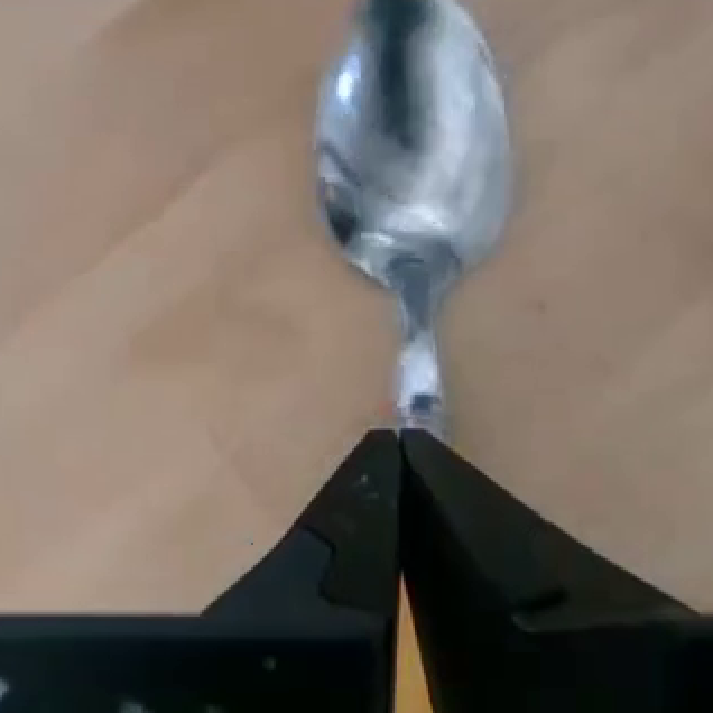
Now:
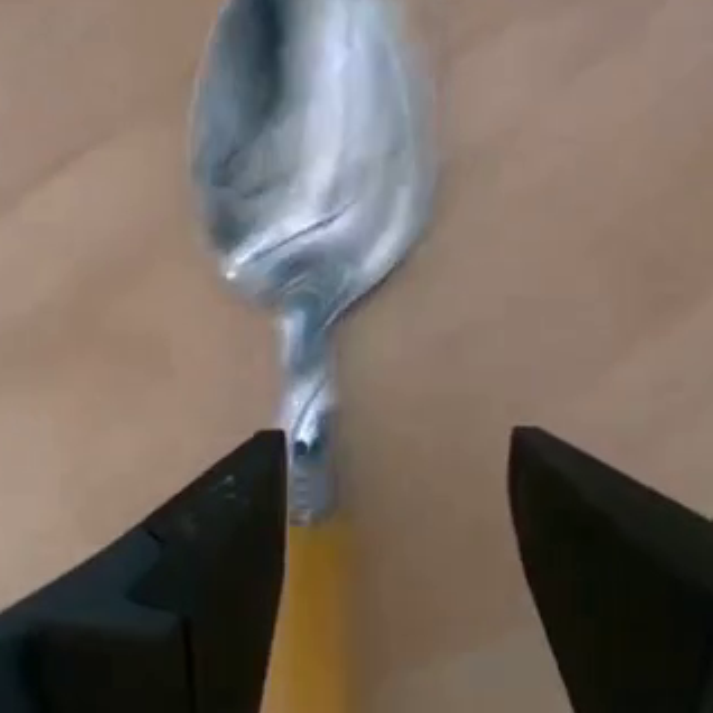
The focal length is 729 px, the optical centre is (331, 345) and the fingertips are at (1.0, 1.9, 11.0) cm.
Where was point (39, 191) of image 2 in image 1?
[183, 195]
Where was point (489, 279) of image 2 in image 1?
[570, 254]
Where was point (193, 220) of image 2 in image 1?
[317, 210]
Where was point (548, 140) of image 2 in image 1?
[611, 131]
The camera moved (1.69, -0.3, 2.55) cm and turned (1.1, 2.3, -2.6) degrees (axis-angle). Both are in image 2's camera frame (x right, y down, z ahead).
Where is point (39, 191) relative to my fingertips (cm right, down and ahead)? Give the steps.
Match in image 1: (183, 195)
Lens distortion: small
Corrected for the turn = (183, 195) rotated by (-1.1, -2.3, 2.6) degrees = (160, 201)
Parallax in x = 160 − 39 = 121 px
Pixels from centre = 160 − 331 = -171 px
Depth = (focal length × move right − pixels from centre × move ahead) ÷ parallax = (729 × 1.69 − (-171) × 2.55) ÷ 121 = (1232.01 − (-436.05)) ÷ 121 = 1668.06 ÷ 121 = 13.8 cm
Right of the camera = (x − centre x) × depth ÷ focal length = (39 − 331) × 13.8 ÷ 729 = -5.5 cm
Down from the camera = (y − centre y) × depth ÷ focal length = (191 − 345) × 13.8 ÷ 729 = -2.9 cm
From the fingertips = (right, down, depth) − fingertips = (-5.5, -2.9, 13.8) − (1.0, 1.9, 11.0) = (-6.5, -4.8, 2.8) cm
Between the fingers? no
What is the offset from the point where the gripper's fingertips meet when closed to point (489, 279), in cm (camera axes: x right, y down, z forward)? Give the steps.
Match in image 1: (570, 254)
Lens distortion: small
Corrected for the turn = (570, 254) rotated by (-1.1, -2.3, 2.6) degrees = (541, 279)
Parallax in x = 541 − 489 = 52 px
Pixels from centre = 541 − 331 = 210 px
Depth = (focal length × move right − pixels from centre × move ahead) ÷ parallax = (729 × 1.69 − 210 × 2.55) ÷ 52 = (1232.01 − 535.5) ÷ 52 = 696.51 ÷ 52 = 13.4 cm
Right of the camera = (x − centre x) × depth ÷ focal length = (489 − 331) × 13.4 ÷ 729 = 2.9 cm
Down from the camera = (y − centre y) × depth ÷ focal length = (279 − 345) × 13.4 ÷ 729 = -1.2 cm
From the fingertips = (right, down, depth) − fingertips = (2.9, -1.2, 13.4) − (1.0, 1.9, 11.0) = (1.9, -3.1, 2.4) cm
Between the fingers? no
